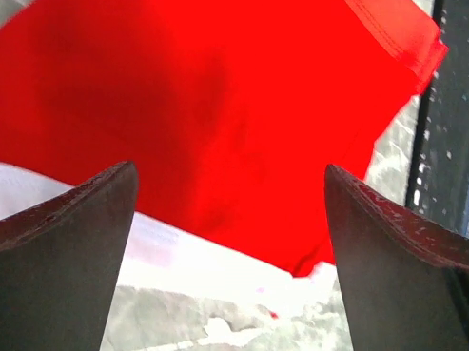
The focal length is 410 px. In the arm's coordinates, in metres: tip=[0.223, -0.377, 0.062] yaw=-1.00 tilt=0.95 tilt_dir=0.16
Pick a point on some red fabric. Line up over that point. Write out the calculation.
Red fabric: pixel (221, 58)
Where the gripper would land: (189, 159)
Gap right in the image: about 0.014 m
Gap up in the image: about 0.046 m
Image right, in the arm's axes = (cos(yaw), sin(yaw)) = (cos(-1.00), sin(-1.00)) = (0.540, -0.841)
Image up, in the arm's axes = (-sin(yaw), cos(yaw)) = (0.841, 0.540)
Move = gap right * image right + gap up * image up = 0.014 * (0.540, -0.841) + 0.046 * (0.841, 0.540) = (0.046, 0.013) m
New position = tip + move = (0.223, -0.377) + (0.046, 0.013) = (0.269, -0.364) m
Length of the move = sqrt(0.046^2 + 0.013^2) = 0.048 m
Already lined up (within 0.02 m)? 0.048 >= 0.02, so no
